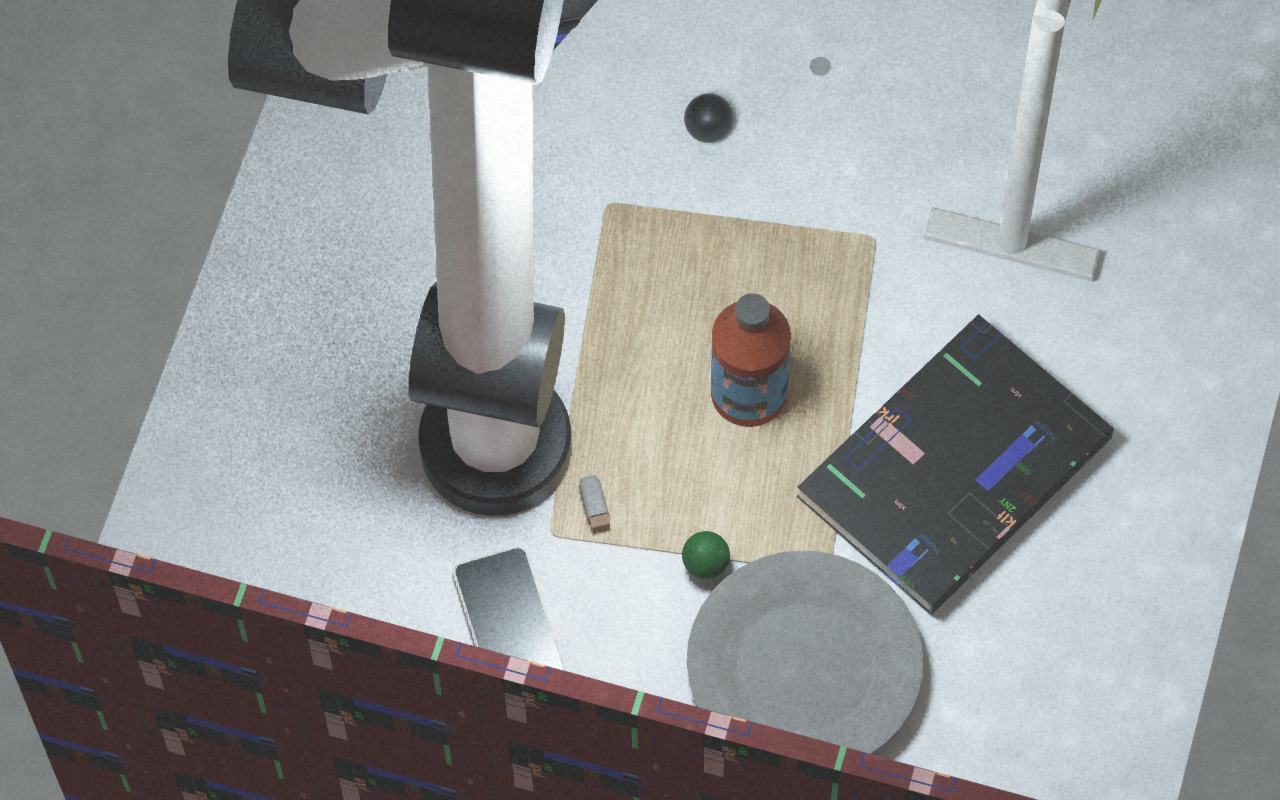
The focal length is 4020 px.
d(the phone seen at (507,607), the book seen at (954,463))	0.4 meters
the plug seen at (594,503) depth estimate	3.6 meters
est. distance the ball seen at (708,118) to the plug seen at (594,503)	0.4 meters
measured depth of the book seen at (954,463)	3.6 meters
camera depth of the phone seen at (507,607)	3.6 meters
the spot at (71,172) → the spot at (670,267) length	1.3 meters
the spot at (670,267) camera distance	3.7 meters
